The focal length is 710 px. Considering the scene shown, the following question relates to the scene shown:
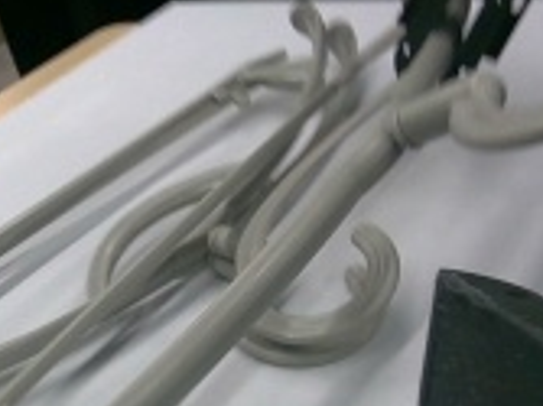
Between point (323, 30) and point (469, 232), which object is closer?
point (469, 232)

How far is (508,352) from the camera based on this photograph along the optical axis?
0.292 ft

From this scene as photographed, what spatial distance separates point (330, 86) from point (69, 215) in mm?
167

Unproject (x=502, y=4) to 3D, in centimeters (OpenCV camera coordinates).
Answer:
(7.4, -6.6, 26.3)

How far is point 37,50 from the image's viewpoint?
150.1 centimetres

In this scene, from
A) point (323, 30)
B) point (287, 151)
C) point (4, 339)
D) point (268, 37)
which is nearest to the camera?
point (4, 339)

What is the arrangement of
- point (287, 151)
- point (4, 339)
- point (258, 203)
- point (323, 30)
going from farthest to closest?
point (323, 30) > point (287, 151) > point (258, 203) > point (4, 339)

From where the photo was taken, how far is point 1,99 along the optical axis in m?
0.630

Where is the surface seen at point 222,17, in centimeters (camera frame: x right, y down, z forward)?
(-4.6, -16.2, 63.8)

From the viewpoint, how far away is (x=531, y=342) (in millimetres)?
85

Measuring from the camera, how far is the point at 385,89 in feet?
1.497

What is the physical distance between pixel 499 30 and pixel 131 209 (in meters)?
0.208

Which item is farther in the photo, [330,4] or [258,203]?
[330,4]

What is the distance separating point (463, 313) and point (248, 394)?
0.589 ft

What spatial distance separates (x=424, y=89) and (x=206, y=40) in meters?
0.367

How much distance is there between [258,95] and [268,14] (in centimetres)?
15.9

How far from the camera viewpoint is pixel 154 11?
1.432 meters

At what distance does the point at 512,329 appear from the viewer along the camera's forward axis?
89mm

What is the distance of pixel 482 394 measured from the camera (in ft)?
0.308

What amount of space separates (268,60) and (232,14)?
0.638 feet

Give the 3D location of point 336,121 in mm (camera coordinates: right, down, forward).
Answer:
(34, -45, 420)

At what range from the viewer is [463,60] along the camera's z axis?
269mm

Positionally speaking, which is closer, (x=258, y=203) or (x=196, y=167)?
(x=258, y=203)
